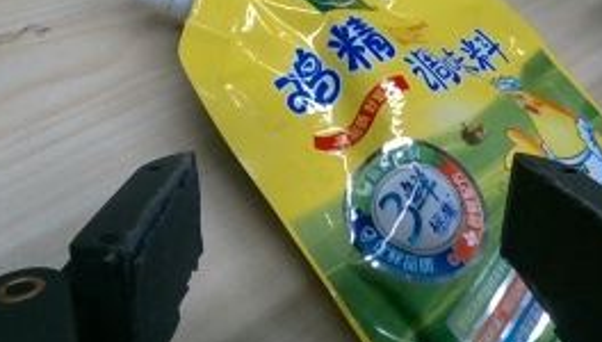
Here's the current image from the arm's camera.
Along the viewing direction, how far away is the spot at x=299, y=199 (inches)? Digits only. 5.6
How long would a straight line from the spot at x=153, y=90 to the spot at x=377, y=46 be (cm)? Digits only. 7.7
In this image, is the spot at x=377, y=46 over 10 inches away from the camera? no
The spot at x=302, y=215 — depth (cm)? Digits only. 14.0
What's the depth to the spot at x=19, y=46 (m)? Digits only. 0.163
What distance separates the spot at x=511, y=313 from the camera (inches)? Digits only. 5.3
